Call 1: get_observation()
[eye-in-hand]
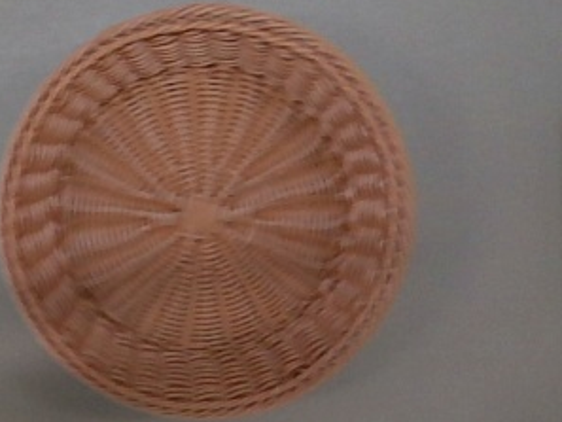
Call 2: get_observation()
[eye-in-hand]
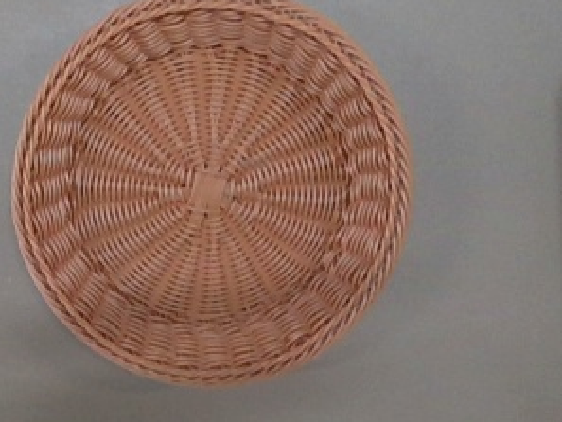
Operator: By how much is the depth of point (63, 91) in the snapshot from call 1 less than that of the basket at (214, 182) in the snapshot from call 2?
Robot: 9.0 cm
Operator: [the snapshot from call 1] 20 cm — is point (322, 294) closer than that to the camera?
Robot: Nope
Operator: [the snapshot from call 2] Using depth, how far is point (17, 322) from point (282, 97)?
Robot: 28.4 cm
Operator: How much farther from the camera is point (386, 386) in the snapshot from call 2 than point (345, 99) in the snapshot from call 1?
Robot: 11.1 cm
